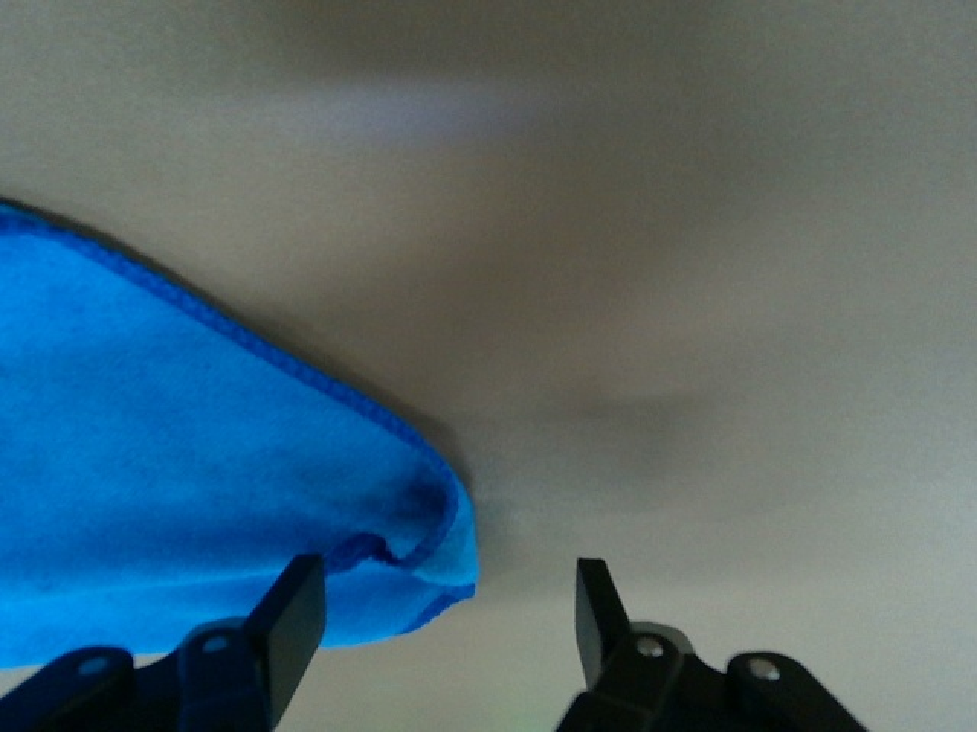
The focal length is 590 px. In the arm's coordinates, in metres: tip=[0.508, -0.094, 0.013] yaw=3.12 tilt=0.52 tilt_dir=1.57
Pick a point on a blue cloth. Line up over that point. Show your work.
Blue cloth: pixel (177, 456)
Spot straight below the gripper: (454, 558)
Gap right in the image: about -0.071 m
Gap up in the image: about 0.035 m
Image right, in the arm's axes = (cos(yaw), sin(yaw)) = (cos(3.12), sin(3.12)) = (-1.000, 0.022)
Image up, in the arm's axes = (-sin(yaw), cos(yaw)) = (-0.022, -1.000)
Move = gap right * image right + gap up * image up = -0.071 * (-1.000, 0.022) + 0.035 * (-0.022, -1.000) = (0.070, -0.037) m
Goal = tip + move = (0.508, -0.094) + (0.070, -0.037) = (0.578, -0.131) m
Distance to move = sqrt(0.070^2 + (-0.037)^2) = 0.079 m
Lined up to begin with (within 0.02 m)? 0.079 >= 0.02, so no
